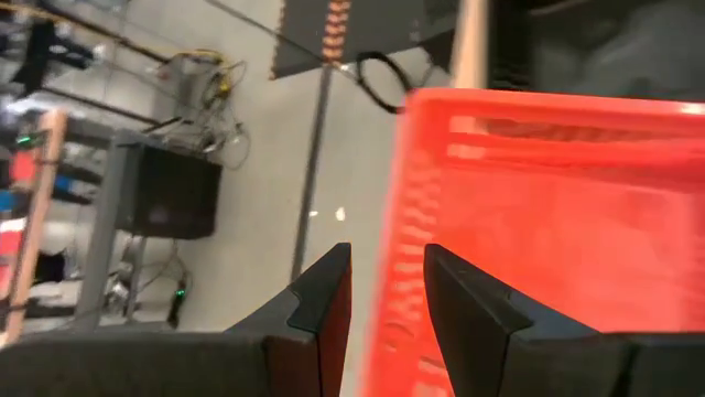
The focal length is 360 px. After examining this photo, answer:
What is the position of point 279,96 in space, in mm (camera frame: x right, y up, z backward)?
(-431, 596, -2018)

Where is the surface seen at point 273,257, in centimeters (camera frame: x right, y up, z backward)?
(-42.5, -28.9, -185.7)

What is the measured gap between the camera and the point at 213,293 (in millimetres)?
2119

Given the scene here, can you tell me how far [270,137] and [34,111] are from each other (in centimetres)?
138.9

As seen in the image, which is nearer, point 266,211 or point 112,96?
point 266,211

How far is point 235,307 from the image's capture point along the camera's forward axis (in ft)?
6.517

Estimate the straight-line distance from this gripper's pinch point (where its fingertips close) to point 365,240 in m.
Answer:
1.455

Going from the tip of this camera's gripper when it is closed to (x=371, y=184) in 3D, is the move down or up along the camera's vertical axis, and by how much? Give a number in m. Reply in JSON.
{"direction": "up", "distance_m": 0.095}

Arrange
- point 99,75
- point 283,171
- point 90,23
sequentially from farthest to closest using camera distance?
point 99,75 > point 90,23 > point 283,171

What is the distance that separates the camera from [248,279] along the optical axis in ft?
6.400

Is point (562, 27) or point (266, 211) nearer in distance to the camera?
point (562, 27)

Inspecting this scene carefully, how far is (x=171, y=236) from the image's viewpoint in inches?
79.15

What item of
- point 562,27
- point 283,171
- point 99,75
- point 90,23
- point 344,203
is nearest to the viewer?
point 562,27

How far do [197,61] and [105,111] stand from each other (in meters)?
0.708

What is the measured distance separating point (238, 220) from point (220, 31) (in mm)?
1407

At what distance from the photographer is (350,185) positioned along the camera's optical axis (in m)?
1.647

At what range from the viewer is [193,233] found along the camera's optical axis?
2.098 m

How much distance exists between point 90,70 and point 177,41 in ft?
2.232

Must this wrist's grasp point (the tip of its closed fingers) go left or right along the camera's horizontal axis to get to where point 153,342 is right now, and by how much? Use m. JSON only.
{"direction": "left", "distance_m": 0.030}

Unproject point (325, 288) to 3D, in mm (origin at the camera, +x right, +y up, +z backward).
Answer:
(-6, -18, -76)

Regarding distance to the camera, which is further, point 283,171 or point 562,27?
point 283,171

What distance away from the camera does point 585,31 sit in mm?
210

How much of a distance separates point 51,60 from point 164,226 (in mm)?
1229

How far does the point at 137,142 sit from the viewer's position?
1.855m

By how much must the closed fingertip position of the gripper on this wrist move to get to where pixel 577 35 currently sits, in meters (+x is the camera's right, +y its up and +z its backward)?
(0.123, 0.118, -0.102)

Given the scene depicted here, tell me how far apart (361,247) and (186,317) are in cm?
140.1

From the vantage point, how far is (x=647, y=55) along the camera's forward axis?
7.36 inches
